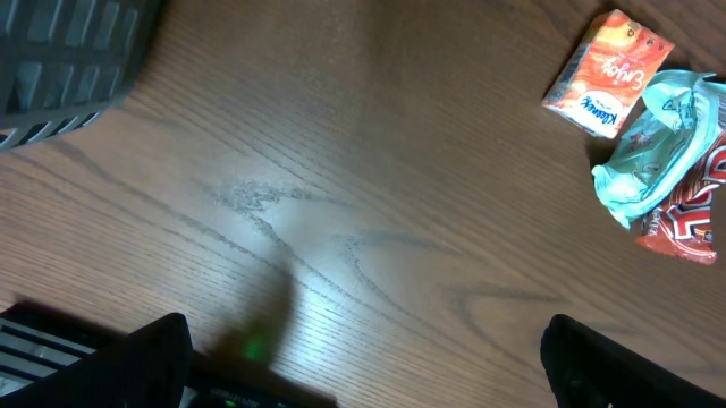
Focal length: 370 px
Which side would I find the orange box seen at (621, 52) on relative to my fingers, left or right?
Should be right.
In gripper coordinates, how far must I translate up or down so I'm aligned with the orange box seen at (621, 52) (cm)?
Shift 5.5 cm up.
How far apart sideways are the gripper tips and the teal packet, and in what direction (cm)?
Just about 22.7 cm to the right.
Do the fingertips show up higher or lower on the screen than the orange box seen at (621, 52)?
In the 2D image, the fingertips appear lower than the orange box seen at (621, 52).
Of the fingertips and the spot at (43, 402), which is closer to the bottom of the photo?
The spot at (43, 402) is closer to the bottom edge than the fingertips.
